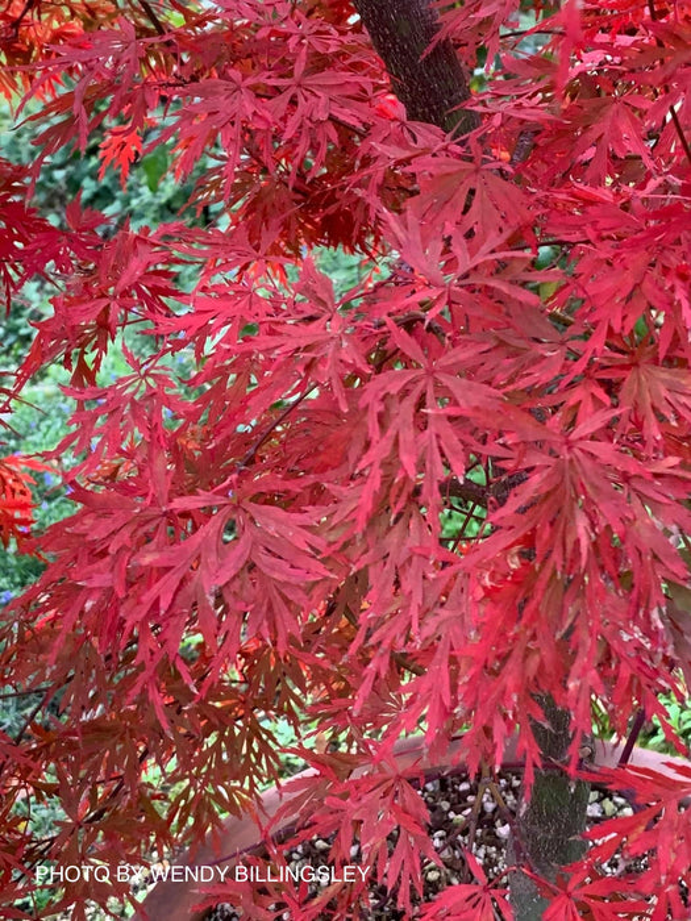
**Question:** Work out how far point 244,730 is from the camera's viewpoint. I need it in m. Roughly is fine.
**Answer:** about 1.01 meters

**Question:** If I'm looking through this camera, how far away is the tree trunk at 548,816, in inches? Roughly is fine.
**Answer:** about 41 inches

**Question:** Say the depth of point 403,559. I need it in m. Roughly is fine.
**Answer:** about 0.71 meters

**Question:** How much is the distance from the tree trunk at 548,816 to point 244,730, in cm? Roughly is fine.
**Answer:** about 24 centimeters

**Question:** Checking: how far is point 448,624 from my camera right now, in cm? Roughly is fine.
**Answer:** about 71 centimeters

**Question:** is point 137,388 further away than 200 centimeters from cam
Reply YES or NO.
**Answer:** NO

